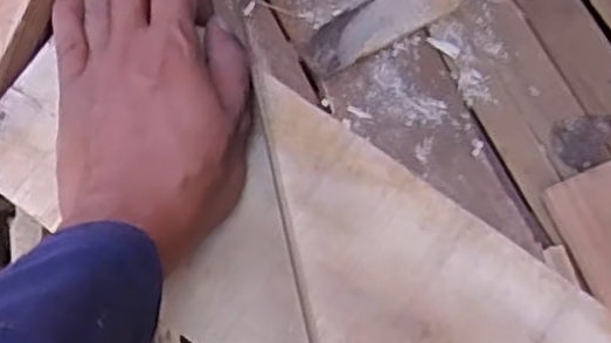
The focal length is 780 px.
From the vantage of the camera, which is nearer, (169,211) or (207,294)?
(169,211)

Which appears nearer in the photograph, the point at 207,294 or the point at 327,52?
the point at 207,294

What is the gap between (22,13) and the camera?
0.387 meters

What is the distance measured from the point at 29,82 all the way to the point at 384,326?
0.205 meters

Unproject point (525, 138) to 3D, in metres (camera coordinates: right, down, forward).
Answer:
(0.331, -0.049, 1.175)

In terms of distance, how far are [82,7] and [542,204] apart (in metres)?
0.900

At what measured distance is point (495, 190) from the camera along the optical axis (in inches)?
45.64

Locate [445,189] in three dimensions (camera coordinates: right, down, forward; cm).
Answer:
(21.1, 2.6, 117.4)

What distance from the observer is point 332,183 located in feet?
1.187

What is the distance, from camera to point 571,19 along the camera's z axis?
1.226 meters

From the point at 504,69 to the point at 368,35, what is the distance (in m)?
0.216

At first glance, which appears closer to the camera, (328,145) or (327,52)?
(328,145)

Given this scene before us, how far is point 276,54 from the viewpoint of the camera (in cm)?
121.1

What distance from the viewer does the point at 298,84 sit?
3.923 ft

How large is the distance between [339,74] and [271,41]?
0.119m

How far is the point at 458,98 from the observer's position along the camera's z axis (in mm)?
1200

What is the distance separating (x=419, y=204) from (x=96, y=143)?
0.480 feet

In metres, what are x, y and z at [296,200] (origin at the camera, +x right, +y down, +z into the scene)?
(-0.004, 0.013, 0.359)

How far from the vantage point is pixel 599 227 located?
3.683ft

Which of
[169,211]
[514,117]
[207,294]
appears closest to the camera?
[169,211]

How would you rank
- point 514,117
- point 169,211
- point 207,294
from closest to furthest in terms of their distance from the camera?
point 169,211 → point 207,294 → point 514,117

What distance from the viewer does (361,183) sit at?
361 mm

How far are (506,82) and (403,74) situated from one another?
159 millimetres
